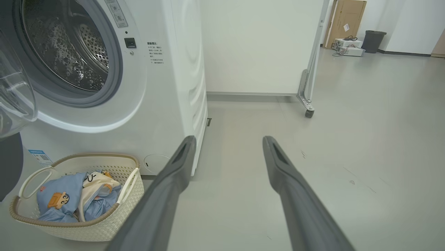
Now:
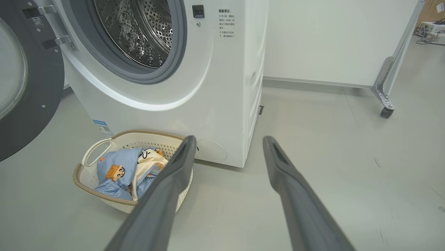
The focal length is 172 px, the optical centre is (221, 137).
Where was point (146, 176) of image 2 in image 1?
[94, 199]
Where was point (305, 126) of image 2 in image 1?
[247, 132]
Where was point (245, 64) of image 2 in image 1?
[177, 84]
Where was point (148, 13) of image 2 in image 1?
[86, 38]
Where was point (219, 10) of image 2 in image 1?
[148, 43]
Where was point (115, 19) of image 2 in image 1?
[49, 45]
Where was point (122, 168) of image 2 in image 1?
[66, 195]
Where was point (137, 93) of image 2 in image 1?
[77, 117]
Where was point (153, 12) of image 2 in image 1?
[91, 37]
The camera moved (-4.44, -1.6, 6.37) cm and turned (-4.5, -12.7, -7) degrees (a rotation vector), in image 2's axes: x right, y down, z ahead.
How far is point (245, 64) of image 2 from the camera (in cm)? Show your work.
Match in image 1: (177, 84)
Lens distortion: small
With the camera's turn undone = (177, 84) rotated by (4.5, 12.7, 7) degrees = (223, 68)
Disparity in x = 223 - 245 = -22 px
Pixels from centre = 223 - 221 = 2 px
Depth = (focal length * move right - pixels from centre * move ahead) / disparity = (172 * (-4.44) - 2 * 6.37) / (-22) = (-763.68 - 12.74) / (-22) = -776.42 / (-22) = 35.3 cm
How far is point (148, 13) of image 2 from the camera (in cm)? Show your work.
Match in image 1: (86, 38)
Lens distortion: small
With the camera's turn undone = (86, 38) rotated by (4.5, 12.7, 7) degrees = (146, 21)
Disparity in y = 21 - 13 = 8 px, too small to triangulate
Depth by eye ≈ 64.5 cm
